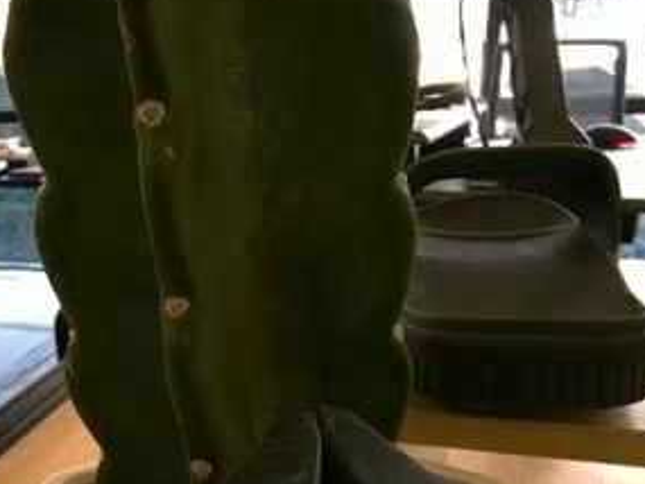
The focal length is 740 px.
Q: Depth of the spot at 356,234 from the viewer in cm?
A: 11.8 cm.
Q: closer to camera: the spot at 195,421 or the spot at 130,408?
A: The spot at 195,421.
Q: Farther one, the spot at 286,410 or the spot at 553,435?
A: The spot at 553,435.
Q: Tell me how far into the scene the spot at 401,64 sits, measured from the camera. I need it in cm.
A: 11.2 cm.
